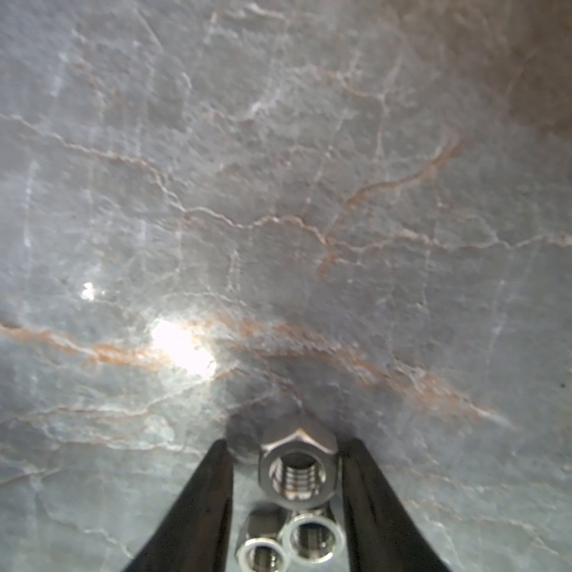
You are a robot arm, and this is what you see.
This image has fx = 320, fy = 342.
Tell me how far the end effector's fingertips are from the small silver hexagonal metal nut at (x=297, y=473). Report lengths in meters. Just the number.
0.004
